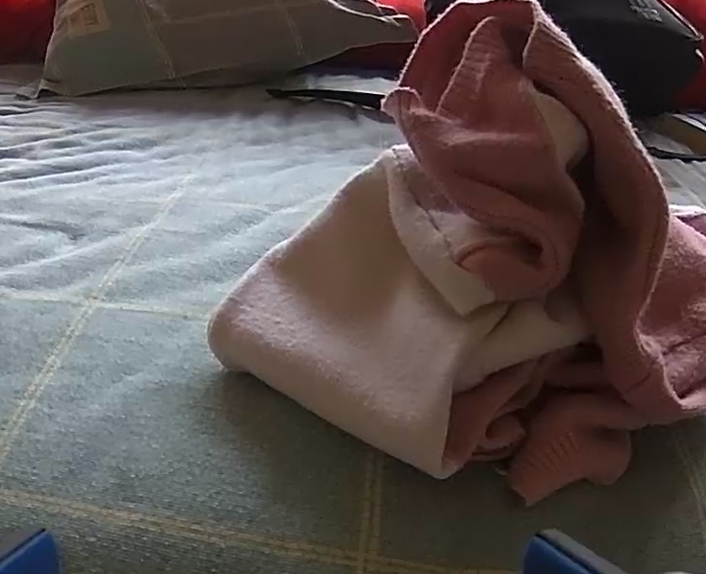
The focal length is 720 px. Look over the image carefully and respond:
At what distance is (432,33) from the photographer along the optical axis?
0.38m

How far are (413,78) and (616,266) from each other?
6.15 inches

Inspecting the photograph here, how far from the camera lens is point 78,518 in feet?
0.82

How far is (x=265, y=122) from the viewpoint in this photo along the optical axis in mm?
705

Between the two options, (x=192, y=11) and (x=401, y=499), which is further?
(x=192, y=11)

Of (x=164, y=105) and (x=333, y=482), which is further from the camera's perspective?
(x=164, y=105)

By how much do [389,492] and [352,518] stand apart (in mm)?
22

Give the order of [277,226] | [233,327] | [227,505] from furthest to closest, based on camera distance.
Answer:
[277,226], [233,327], [227,505]

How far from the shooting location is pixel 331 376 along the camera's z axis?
30.0 centimetres

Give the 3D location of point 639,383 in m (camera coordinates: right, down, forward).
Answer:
(0.116, 0.036, 0.270)

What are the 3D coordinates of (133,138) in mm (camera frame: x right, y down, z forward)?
(-202, -142, 636)

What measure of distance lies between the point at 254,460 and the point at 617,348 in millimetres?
156

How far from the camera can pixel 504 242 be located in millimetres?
293

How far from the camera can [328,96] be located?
785mm

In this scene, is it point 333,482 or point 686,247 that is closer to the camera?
point 333,482

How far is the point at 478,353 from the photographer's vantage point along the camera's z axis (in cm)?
29.2

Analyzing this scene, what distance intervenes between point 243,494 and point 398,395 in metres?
0.07

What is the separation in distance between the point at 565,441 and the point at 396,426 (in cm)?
7.6

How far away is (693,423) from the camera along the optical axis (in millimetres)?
343

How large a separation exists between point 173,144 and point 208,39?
233mm

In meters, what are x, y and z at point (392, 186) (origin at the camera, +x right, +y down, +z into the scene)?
(0.019, -0.049, 0.348)

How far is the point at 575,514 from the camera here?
0.29 metres

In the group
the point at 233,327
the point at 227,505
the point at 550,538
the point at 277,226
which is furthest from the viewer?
the point at 277,226
